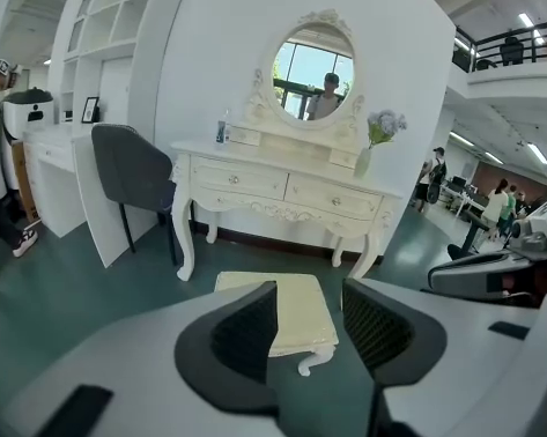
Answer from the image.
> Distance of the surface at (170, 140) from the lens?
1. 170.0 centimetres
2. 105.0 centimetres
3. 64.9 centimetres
2.
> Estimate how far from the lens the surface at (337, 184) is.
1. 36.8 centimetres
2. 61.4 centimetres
2.
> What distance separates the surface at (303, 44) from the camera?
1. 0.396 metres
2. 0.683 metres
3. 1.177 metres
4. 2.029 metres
2.
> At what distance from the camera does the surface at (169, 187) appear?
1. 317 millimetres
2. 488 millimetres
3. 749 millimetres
3.
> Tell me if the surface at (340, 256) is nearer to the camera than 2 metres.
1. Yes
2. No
1.
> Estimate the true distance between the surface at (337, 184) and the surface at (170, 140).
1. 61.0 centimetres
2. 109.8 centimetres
2.
